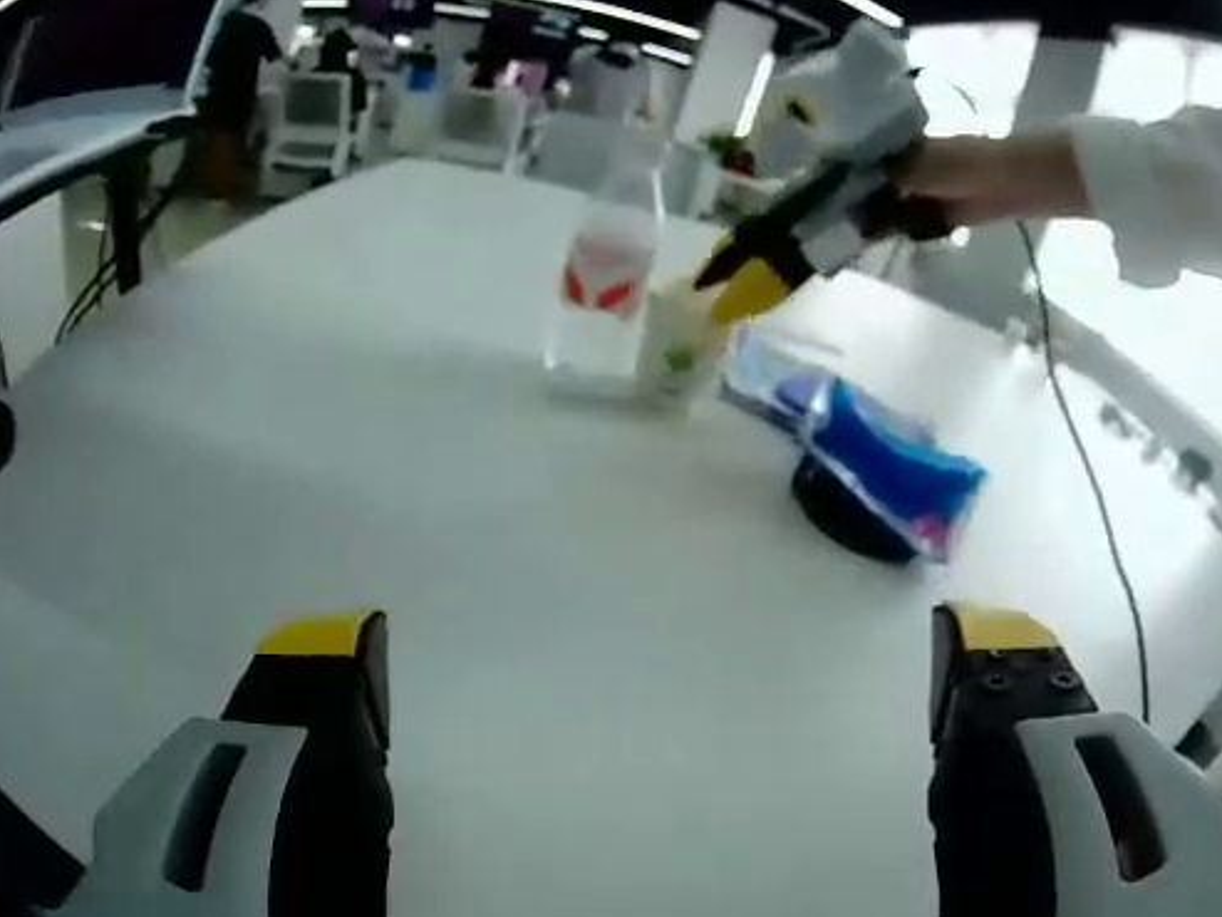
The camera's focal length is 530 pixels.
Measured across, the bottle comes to 2.0 inches.
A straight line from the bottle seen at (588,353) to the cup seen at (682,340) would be 2.4 inches long.
